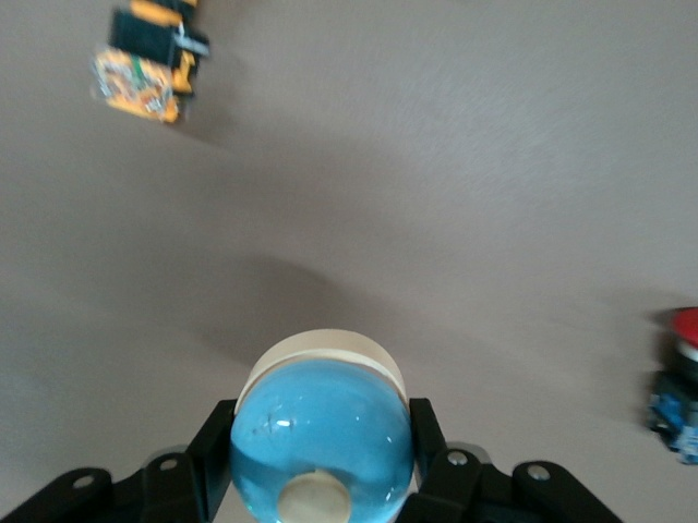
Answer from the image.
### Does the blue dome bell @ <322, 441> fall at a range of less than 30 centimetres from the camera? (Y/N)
Y

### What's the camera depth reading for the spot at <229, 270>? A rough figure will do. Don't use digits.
Twenty-three centimetres

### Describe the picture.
A black gripper is around a glossy light-blue domed object with a cream rim above a plain grey surface, with two blurry, colourful objects near the edges.

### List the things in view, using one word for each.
Gripper, dome, surface, objects

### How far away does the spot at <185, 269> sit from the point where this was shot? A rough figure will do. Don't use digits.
Twenty-three centimetres

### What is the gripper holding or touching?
A glossy blue domed object

